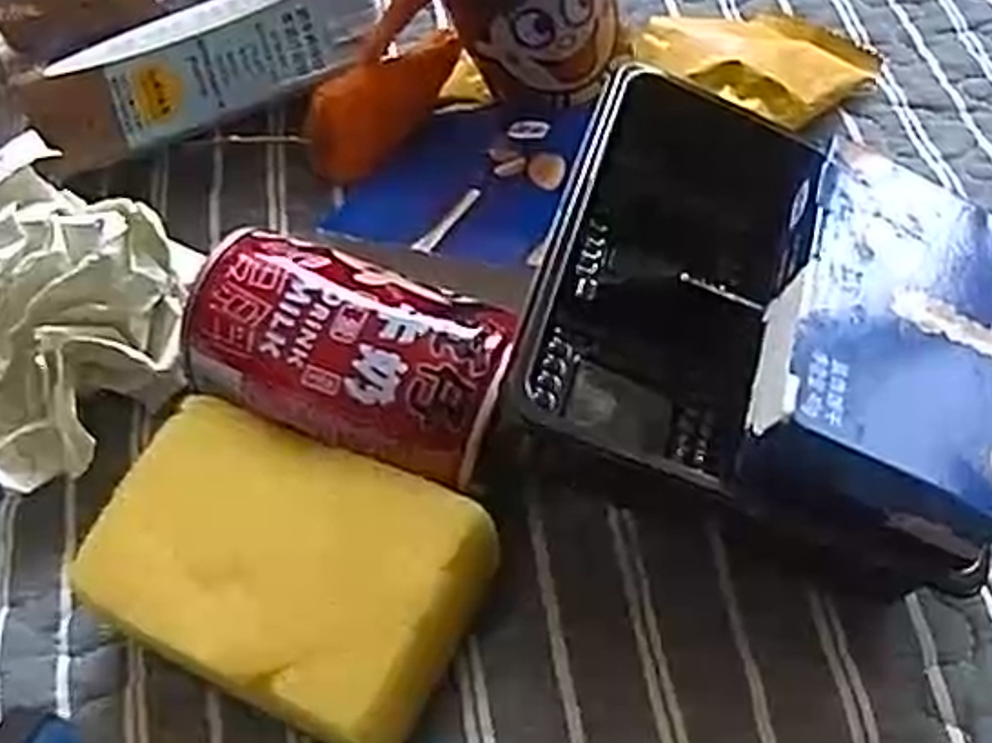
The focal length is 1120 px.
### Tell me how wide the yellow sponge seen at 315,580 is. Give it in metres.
0.06 metres

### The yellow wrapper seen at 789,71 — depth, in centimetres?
35 centimetres

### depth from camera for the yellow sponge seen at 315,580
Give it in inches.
9 inches

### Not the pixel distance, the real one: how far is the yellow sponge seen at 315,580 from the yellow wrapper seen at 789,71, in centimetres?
23 centimetres

